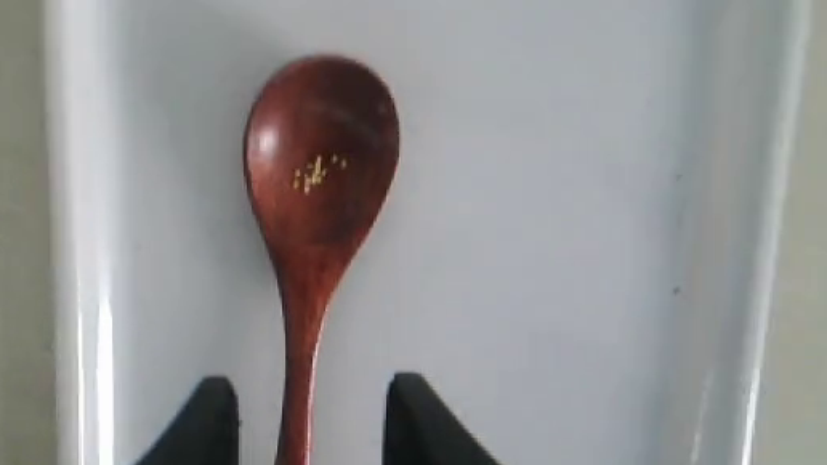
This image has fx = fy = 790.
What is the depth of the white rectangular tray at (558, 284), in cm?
22.2
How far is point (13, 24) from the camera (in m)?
0.219
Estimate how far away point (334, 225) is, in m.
0.211
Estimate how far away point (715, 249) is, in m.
0.222
